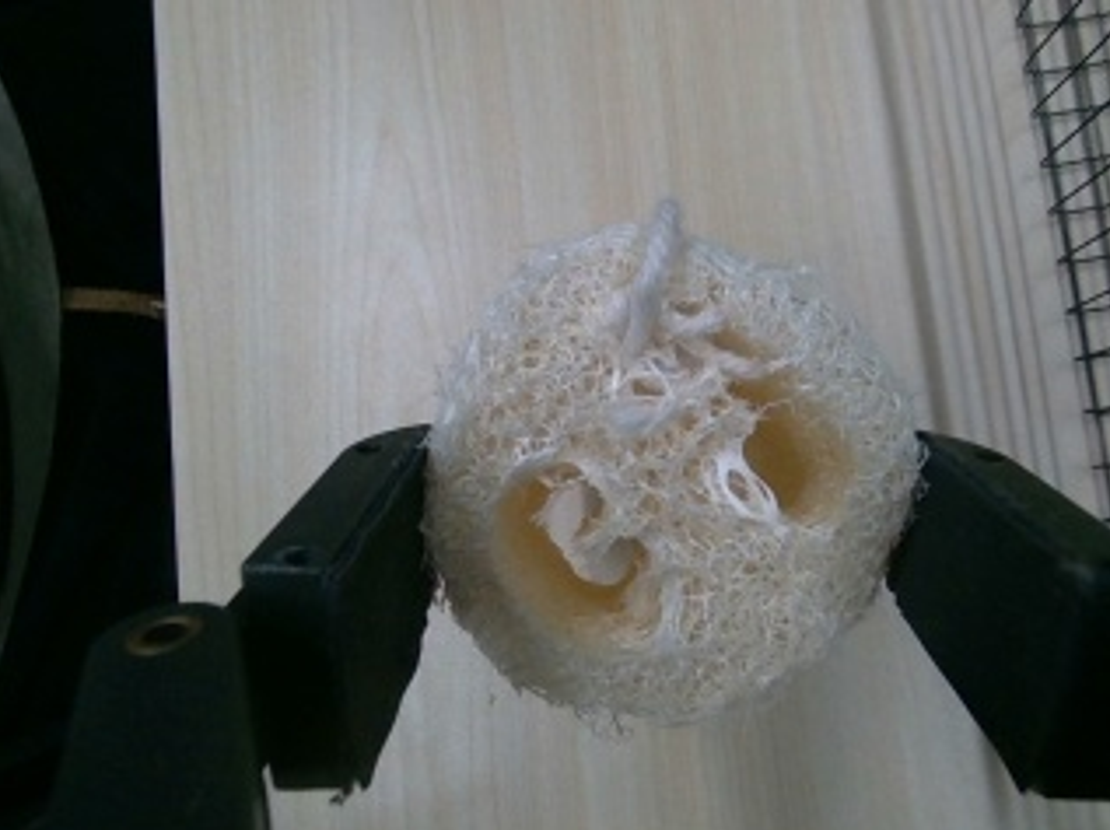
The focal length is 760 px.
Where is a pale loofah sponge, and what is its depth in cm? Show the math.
Location: (677, 453)
Opposite edges: (497, 663), (811, 301)
Span in pixels = √((811 - 497)² + (663 - 301)²) = 479 px
Real span ≈ 5.0 cm
Depth = focal length · real span / span in pixels = 760 · 5.0 / 479 = 7.9 cm
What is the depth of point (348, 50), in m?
0.22
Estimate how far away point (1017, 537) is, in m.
0.07
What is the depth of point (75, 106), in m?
0.33
